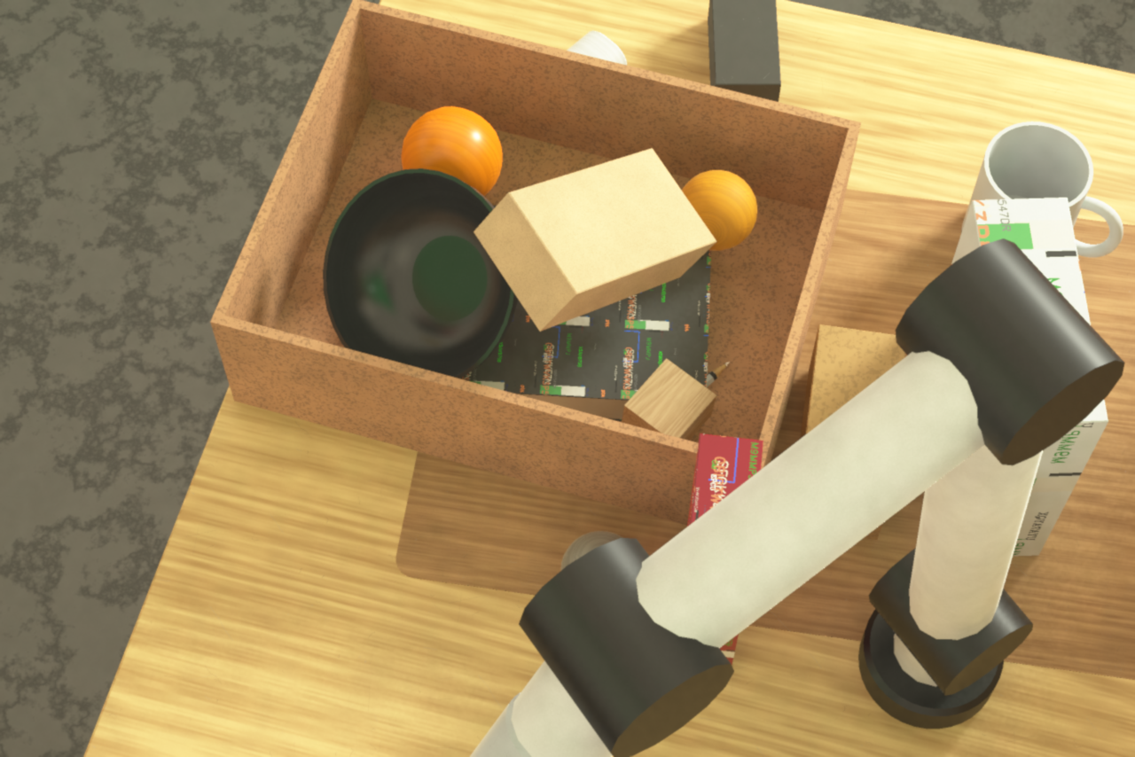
(1) From the viewpoint of this shot, is the block located at 670,403 under 4 meters away? (Y/N)
Solution: Y
(2) Compute the depth of the box located at 745,47 in camera coordinates. Use meters.
Solution: 1.65 meters
(3) Can you see whether the surface at 1013,571 or the surface at 322,57 is farther from the camera?
Solution: the surface at 322,57
